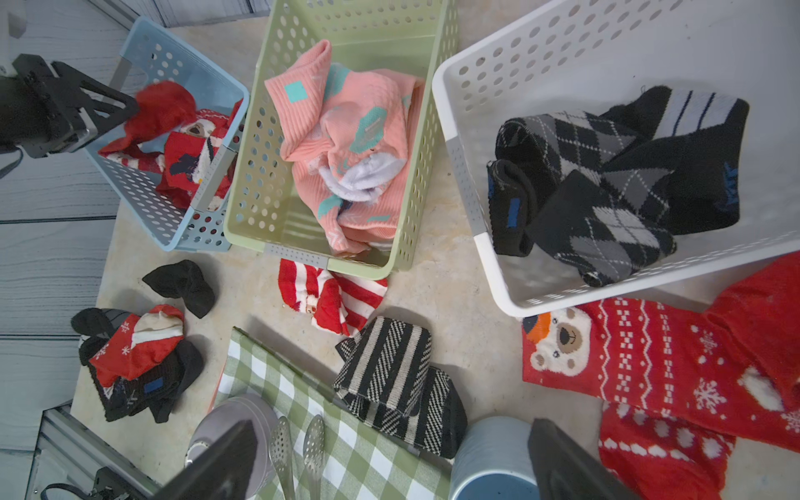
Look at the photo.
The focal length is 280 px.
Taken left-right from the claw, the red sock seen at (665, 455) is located 21 cm right.
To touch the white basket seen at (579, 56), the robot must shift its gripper 17 cm right, 14 cm up and 26 cm forward.
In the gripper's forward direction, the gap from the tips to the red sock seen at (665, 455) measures 7 cm.
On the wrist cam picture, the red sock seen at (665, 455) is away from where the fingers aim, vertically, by 13 cm down.
